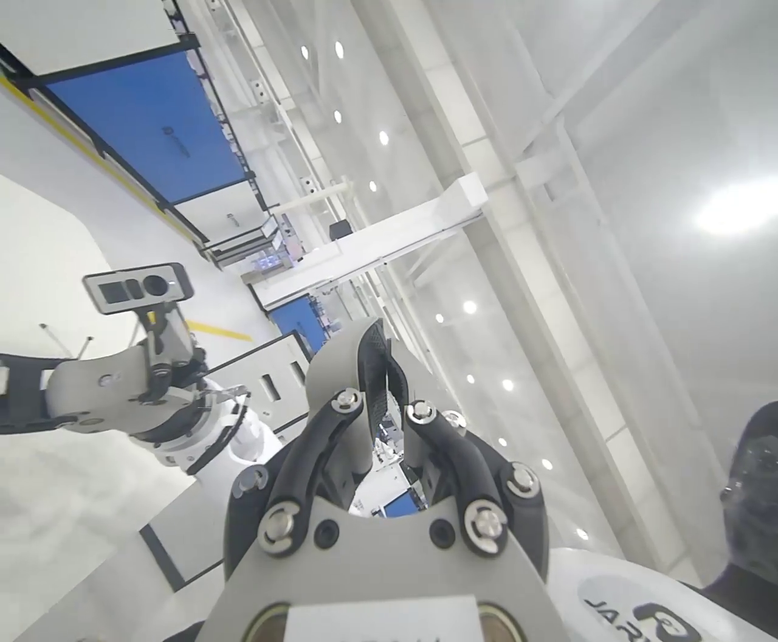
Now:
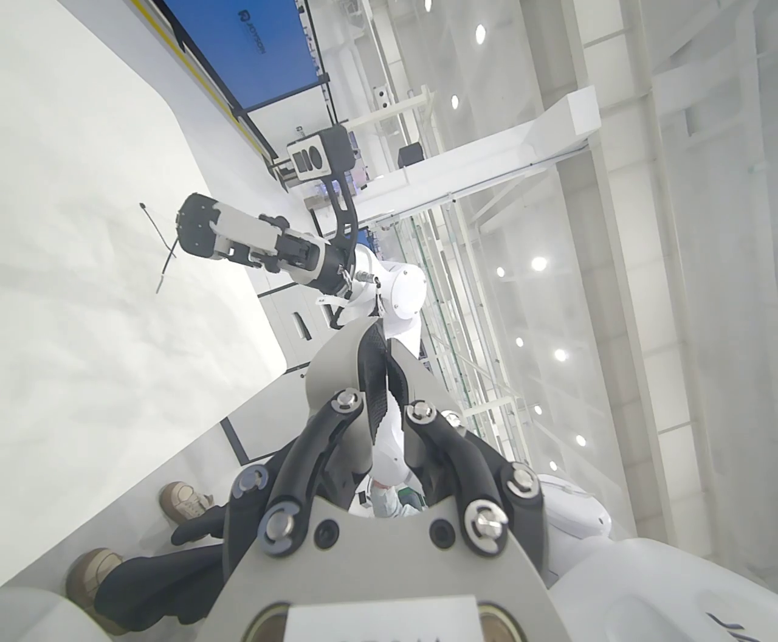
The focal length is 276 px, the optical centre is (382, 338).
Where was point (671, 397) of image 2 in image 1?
[607, 407]
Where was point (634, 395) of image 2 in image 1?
[577, 411]
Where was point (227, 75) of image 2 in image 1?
[153, 176]
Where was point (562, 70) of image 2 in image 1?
[450, 162]
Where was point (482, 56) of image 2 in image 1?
[389, 153]
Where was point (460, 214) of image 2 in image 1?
[393, 274]
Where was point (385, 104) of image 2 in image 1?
[312, 190]
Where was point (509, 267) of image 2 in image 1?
[446, 313]
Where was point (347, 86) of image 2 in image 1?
[276, 177]
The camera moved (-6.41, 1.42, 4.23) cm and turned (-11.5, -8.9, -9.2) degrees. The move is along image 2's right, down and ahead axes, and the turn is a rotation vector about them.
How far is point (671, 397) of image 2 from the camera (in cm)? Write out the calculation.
In image 1: (607, 407)
Lens distortion: too large to triangulate
Estimated depth ≈ 223.8 cm
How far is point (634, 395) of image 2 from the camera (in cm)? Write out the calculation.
In image 1: (577, 411)
Lens distortion: small
Corrected for the turn = (577, 411) rotated by (11.5, 8.9, 9.2) degrees = (626, 396)
Shift in x = 626 − 634 = -8 px, too small to triangulate
Estimated depth ≈ 257.9 cm
